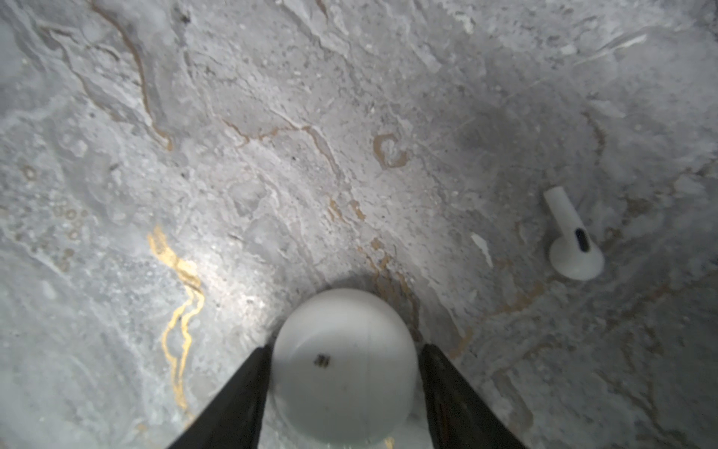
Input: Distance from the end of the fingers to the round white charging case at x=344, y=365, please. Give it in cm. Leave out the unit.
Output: 1.6
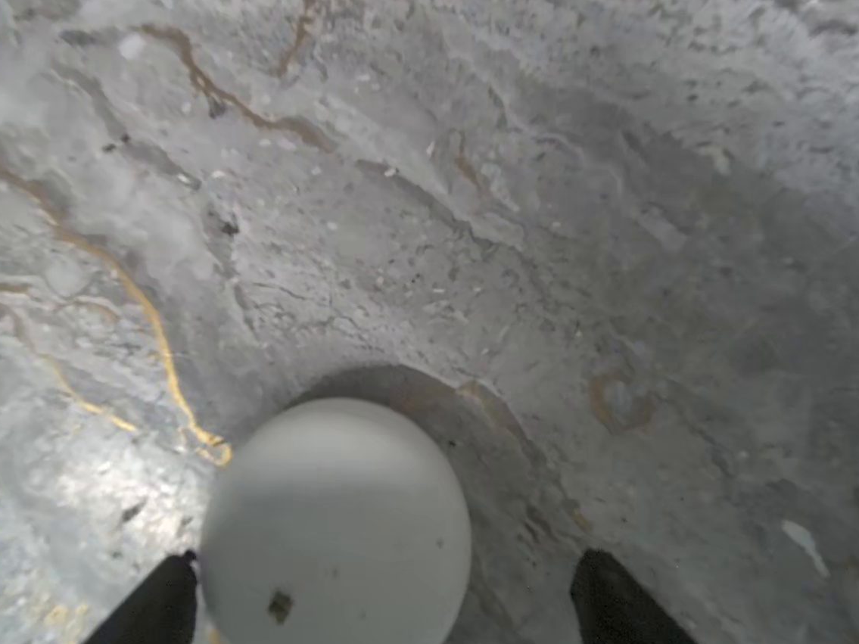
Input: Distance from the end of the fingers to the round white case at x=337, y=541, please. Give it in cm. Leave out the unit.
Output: 1.6
